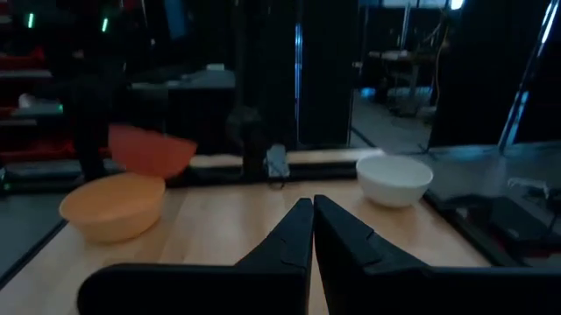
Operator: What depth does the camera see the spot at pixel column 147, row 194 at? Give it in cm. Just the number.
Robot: 56
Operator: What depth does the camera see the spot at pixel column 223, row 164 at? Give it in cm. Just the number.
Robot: 74
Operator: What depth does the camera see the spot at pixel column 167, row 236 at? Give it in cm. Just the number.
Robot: 50
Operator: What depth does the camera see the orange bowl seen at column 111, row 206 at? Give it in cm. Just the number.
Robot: 54
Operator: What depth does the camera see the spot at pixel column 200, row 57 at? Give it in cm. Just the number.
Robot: 130
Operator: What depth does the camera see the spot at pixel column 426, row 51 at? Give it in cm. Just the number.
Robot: 372
